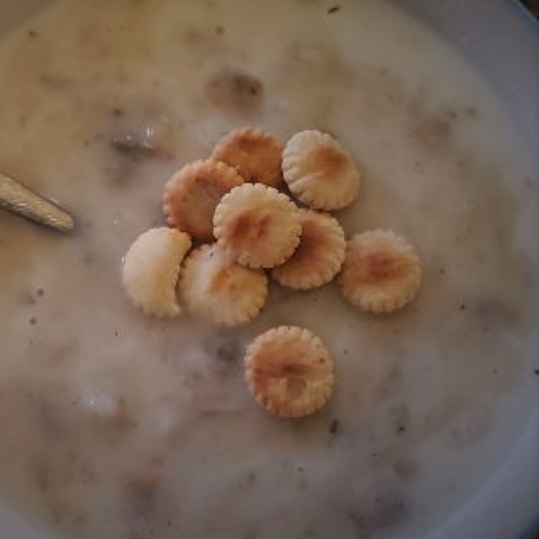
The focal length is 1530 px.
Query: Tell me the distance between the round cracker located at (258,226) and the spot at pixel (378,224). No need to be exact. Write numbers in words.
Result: three centimetres
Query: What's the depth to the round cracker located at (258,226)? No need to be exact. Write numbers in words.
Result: thirty-four centimetres
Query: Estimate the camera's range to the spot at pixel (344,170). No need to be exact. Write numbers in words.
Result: thirty-five centimetres
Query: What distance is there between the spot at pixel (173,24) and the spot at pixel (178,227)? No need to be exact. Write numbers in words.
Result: five centimetres
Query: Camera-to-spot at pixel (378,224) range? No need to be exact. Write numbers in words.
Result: thirty-six centimetres
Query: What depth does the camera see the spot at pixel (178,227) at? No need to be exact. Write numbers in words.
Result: thirty-five centimetres
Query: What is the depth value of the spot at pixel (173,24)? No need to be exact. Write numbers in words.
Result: thirty-seven centimetres
